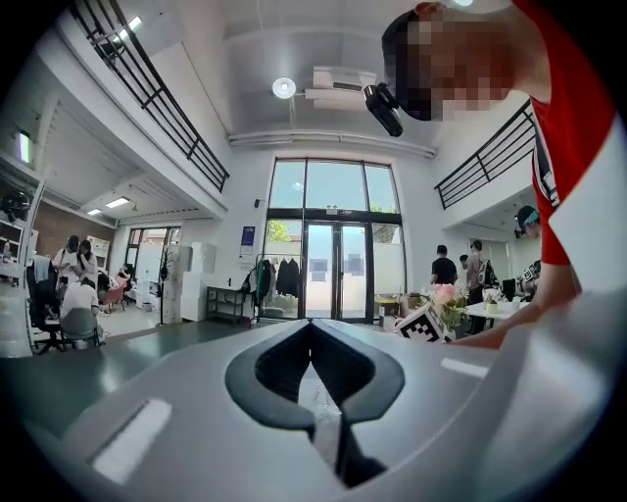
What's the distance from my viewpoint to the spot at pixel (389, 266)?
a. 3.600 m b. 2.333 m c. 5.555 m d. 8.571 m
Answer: a
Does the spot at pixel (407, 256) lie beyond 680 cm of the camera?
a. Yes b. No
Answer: b
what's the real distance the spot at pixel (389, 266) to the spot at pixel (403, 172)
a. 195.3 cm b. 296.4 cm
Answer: b
